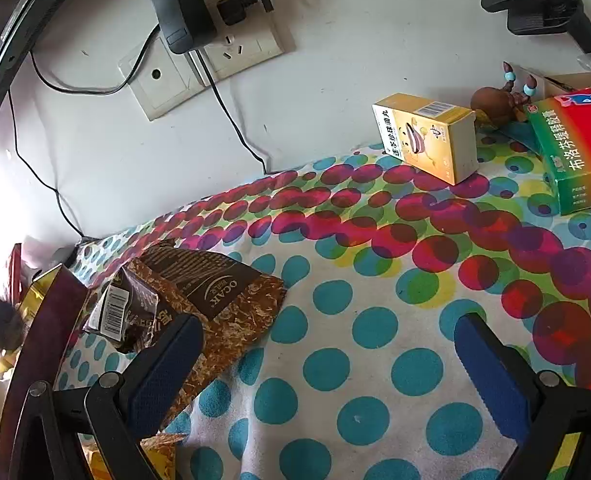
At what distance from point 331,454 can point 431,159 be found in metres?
0.201

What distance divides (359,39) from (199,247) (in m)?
0.245

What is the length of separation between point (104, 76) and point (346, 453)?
404mm

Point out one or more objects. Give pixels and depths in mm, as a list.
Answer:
- brown snack packet (214, 297): 171 mm

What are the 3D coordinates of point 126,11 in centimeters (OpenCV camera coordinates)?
(-18.6, -23.0, 20.2)

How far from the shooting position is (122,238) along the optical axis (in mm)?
403

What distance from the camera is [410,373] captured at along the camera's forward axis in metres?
0.122

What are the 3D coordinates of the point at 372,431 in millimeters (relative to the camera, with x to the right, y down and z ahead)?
(32, 86, 110)

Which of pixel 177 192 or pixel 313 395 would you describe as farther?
pixel 177 192

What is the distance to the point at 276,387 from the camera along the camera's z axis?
0.452ft

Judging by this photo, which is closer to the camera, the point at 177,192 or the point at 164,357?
the point at 164,357

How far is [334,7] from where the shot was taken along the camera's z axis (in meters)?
0.198

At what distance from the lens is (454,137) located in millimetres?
167

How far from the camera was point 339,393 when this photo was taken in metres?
0.131

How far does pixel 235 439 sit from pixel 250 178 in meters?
0.271

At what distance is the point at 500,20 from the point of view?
16.7 centimetres

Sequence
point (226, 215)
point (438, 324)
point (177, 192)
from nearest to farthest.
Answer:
1. point (438, 324)
2. point (226, 215)
3. point (177, 192)

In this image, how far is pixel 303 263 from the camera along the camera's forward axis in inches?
7.88
